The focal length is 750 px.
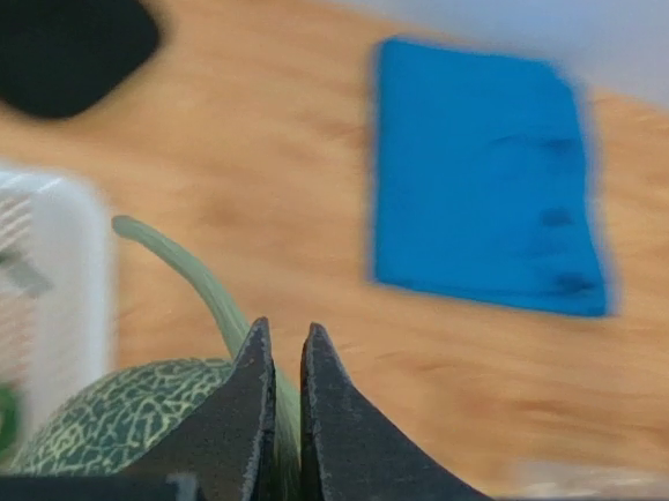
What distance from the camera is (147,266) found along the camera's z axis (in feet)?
1.81

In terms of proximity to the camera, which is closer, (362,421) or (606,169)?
(362,421)

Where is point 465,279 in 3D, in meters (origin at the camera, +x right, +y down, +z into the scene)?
(0.106, 0.024, 0.620)

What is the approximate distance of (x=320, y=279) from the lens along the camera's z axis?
23.38 inches

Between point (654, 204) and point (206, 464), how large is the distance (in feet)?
2.42

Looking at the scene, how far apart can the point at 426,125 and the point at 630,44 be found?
0.22 m

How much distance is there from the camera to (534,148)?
69.1 cm

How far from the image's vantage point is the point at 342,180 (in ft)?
2.08

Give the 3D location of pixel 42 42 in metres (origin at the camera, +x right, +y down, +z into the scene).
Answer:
(-0.228, -0.162, 0.569)

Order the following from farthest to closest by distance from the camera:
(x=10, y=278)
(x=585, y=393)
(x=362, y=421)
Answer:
(x=585, y=393) > (x=10, y=278) > (x=362, y=421)

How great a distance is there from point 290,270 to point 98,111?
19.7cm

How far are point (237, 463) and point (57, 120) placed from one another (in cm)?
53.6

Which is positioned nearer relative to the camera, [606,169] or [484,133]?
[484,133]

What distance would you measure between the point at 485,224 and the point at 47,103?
36.7cm

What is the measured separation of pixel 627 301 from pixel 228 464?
2.185ft

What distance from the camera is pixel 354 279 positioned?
60.4 centimetres

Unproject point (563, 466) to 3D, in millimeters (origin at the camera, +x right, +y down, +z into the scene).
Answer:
(181, 172, 606)

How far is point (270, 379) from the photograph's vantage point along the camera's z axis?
0.371ft

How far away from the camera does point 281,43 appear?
66.3cm

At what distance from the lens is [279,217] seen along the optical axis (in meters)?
0.60

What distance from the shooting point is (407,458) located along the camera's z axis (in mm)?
86

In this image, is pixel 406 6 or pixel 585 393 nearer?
pixel 585 393

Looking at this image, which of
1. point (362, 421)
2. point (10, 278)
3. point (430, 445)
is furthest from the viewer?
point (430, 445)
